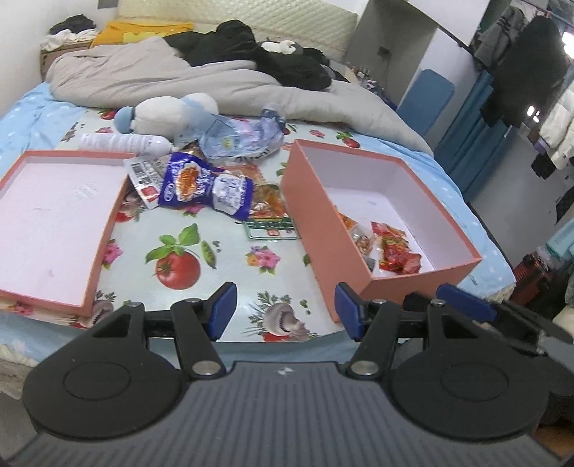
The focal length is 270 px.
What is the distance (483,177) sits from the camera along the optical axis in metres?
1.964

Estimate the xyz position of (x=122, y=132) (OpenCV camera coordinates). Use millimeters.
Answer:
(-369, -210, 493)

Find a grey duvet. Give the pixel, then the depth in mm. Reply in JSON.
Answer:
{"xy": [179, 75], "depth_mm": 704}

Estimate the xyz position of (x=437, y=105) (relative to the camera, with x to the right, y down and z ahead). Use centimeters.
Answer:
(107.1, -85.4, 154.7)

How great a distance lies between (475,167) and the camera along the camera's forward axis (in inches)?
77.73

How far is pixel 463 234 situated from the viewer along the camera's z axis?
1.533ft

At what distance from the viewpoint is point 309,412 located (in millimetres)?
45

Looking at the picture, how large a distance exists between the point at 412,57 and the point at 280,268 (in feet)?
6.994

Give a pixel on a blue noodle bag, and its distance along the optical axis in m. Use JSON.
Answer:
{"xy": [205, 187], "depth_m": 0.478}

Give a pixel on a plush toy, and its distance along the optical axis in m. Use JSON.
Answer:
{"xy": [172, 111], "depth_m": 0.501}

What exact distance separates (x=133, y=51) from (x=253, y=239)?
1.033 metres

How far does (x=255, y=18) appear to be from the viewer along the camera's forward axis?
151.8 cm

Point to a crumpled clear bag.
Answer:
(244, 138)

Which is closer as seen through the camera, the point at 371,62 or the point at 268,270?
the point at 268,270

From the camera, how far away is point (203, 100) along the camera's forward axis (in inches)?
23.41

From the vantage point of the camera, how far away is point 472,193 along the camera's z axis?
210.5 cm

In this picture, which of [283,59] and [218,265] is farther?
[283,59]

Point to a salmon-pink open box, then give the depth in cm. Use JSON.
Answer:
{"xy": [316, 216], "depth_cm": 44.1}

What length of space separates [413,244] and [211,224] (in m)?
0.454

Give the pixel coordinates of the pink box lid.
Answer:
(54,219)

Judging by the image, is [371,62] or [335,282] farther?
[371,62]

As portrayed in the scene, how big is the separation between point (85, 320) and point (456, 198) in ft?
3.784

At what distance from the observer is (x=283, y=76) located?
91.2 centimetres
